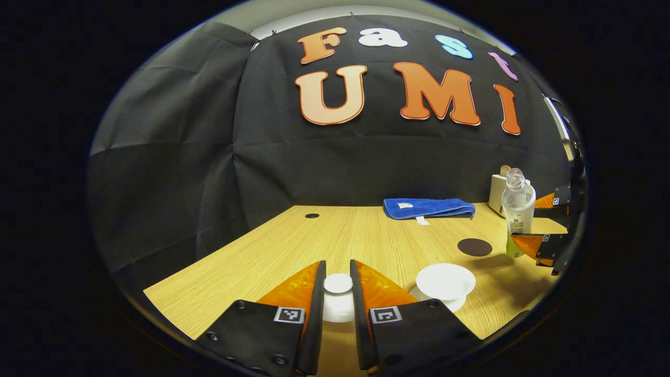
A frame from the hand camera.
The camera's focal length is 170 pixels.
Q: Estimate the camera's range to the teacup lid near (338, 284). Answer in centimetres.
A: 10.6
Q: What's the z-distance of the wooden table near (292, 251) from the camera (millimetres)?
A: 389
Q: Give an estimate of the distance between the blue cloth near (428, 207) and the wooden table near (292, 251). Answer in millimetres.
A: 531
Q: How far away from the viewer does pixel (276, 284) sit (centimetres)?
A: 24.8
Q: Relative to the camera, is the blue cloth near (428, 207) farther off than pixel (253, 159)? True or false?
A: False.
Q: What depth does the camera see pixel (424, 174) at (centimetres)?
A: 64.0
